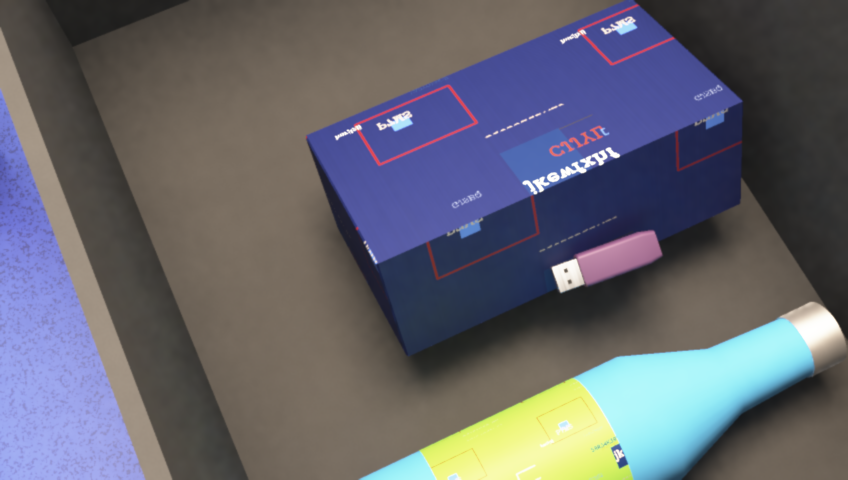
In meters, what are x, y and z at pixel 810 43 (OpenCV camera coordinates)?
(0.159, -0.081, 0.458)

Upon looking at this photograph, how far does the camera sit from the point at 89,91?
0.592 meters

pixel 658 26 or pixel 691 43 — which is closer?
pixel 658 26

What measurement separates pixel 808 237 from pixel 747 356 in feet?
0.258

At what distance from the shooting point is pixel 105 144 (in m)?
0.547

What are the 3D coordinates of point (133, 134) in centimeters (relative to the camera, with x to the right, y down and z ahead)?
(-15.4, -5.6, 58.9)

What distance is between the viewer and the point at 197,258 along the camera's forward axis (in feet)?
1.840

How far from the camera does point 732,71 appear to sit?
20.94 inches

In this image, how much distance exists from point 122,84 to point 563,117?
0.250 metres

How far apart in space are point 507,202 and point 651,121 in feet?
0.246

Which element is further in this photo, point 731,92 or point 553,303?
point 553,303

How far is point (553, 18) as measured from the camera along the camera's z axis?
0.610 m

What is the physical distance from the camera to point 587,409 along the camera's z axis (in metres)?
0.468

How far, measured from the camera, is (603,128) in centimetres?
48.5

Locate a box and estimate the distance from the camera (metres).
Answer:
[527, 168], 0.477 metres

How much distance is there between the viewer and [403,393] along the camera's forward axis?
53.2 cm

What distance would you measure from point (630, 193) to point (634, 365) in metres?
0.075

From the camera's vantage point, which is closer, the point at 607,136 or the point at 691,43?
the point at 607,136

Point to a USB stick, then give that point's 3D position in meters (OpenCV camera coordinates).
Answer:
[607,261], at (0.082, 0.010, 0.496)
